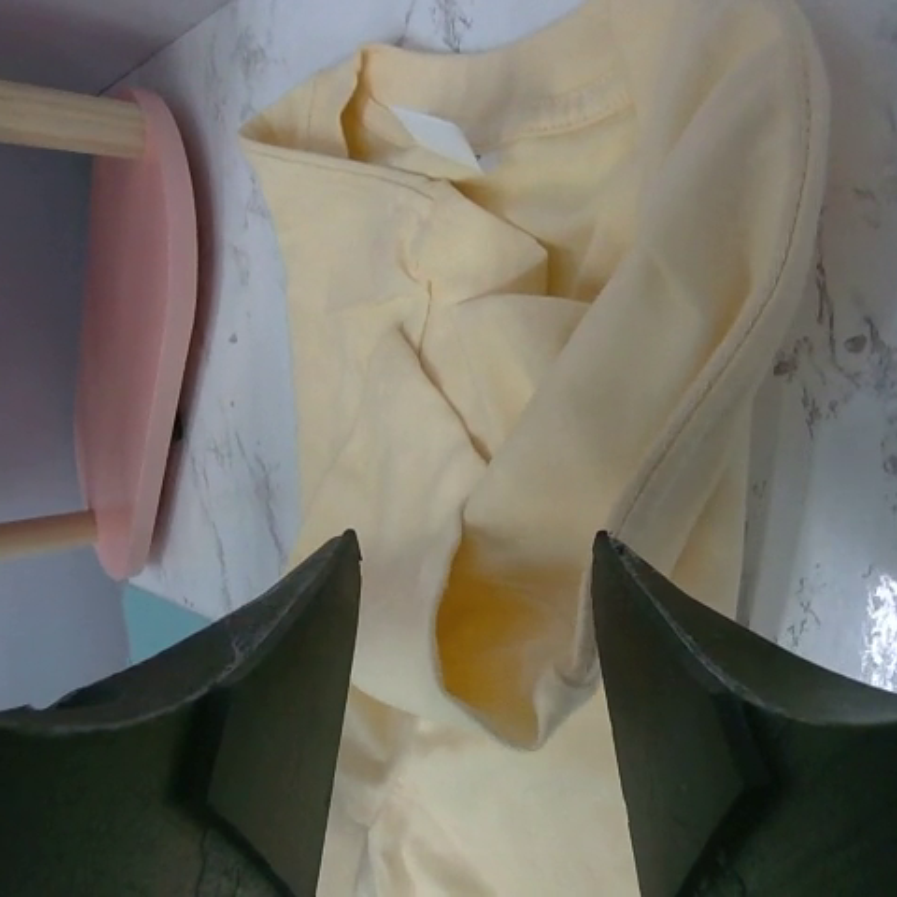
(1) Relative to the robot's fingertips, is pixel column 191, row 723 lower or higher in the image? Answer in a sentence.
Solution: Pixel column 191, row 723 is lower in the image.
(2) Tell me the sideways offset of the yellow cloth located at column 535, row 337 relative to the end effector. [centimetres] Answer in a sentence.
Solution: The off-center distance of the yellow cloth located at column 535, row 337 from the gripper centerline is 1.5cm to the right.
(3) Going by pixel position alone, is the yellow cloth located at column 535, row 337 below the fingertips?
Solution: No.
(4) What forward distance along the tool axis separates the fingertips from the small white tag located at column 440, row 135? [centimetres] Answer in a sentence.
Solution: The fingertips would come level with the small white tag located at column 440, row 135 after a forward move of 12.2cm.
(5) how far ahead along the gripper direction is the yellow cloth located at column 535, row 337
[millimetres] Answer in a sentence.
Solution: Moving straight along its axis, the tool tip reaches the level of the yellow cloth located at column 535, row 337 after 63mm.
